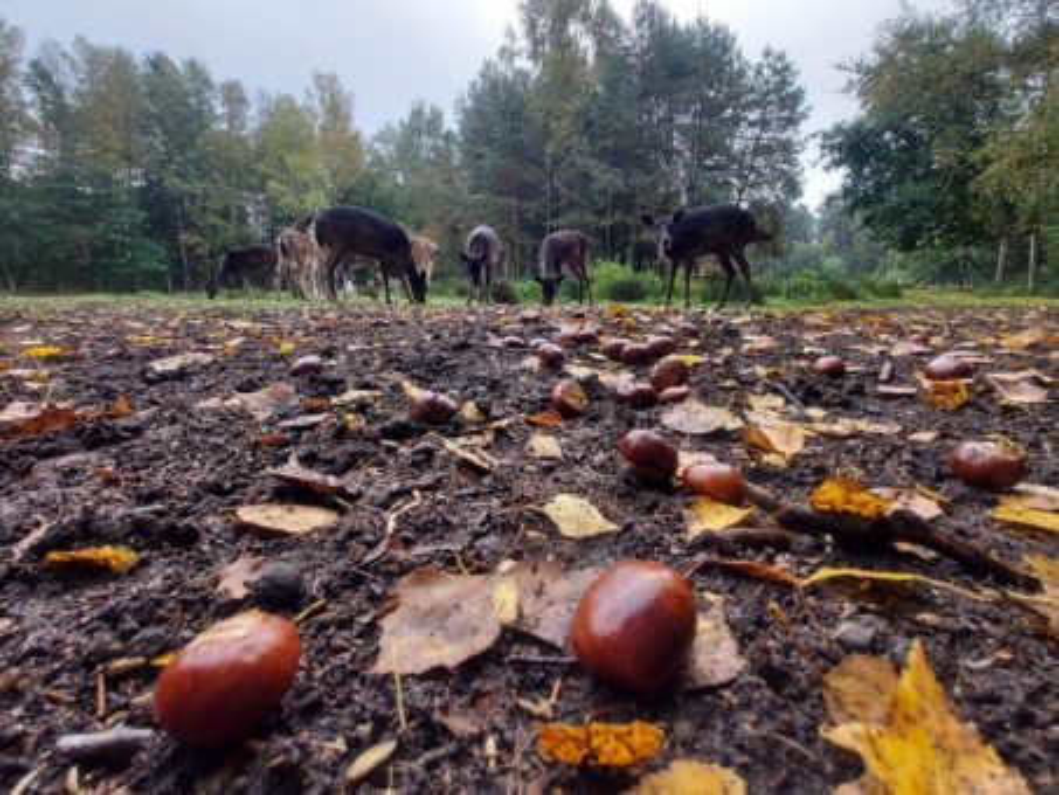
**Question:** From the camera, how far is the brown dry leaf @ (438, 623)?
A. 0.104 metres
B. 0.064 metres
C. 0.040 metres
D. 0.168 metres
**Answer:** D.

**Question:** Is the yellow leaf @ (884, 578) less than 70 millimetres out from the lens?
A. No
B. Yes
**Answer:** A.

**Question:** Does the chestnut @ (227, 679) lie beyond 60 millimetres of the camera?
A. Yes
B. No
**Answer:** A.

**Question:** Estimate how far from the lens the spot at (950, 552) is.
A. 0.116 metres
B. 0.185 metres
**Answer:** B.

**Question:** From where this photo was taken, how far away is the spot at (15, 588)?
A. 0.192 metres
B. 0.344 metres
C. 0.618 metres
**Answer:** A.

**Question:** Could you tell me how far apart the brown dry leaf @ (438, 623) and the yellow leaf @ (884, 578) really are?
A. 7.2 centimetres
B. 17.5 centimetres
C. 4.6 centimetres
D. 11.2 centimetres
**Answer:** D.

